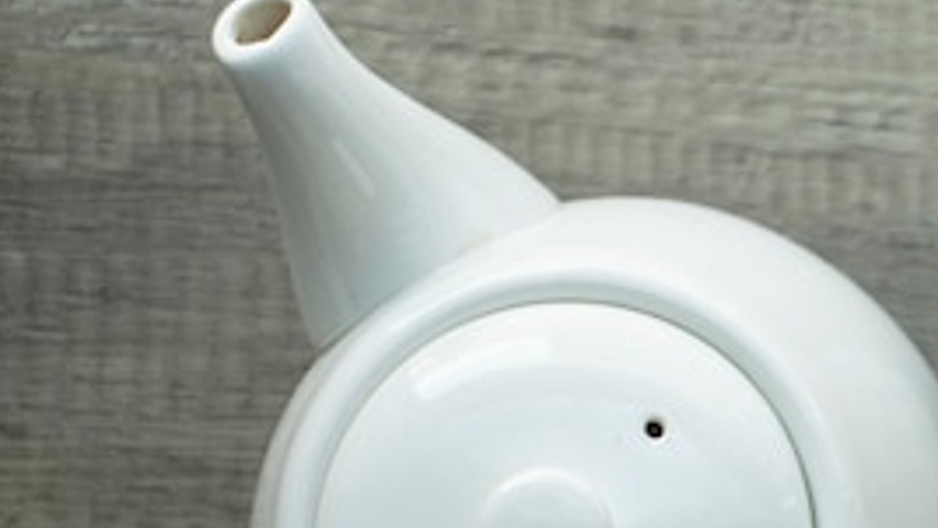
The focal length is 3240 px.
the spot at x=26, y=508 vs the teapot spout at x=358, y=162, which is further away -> the spot at x=26, y=508
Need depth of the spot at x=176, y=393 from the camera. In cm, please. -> 69.1 centimeters
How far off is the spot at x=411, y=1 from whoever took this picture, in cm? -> 69.1 centimeters
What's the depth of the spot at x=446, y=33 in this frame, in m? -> 0.690 meters
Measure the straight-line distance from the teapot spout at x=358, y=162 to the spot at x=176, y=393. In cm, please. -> 15.1 centimeters
